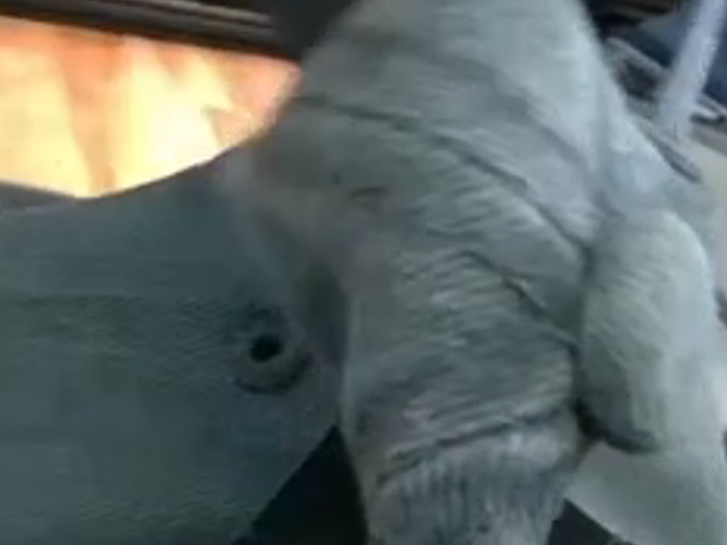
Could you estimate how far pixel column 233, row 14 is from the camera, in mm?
Approximately 756 millimetres.

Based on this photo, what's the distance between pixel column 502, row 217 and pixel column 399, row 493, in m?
Approximately 0.022 metres.

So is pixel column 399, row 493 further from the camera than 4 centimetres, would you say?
Yep.

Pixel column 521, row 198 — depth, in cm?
Approximately 7.8 centimetres.

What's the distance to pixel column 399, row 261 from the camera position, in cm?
Approximately 7.6 centimetres.

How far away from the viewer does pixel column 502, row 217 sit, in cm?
Approximately 7.7 centimetres.

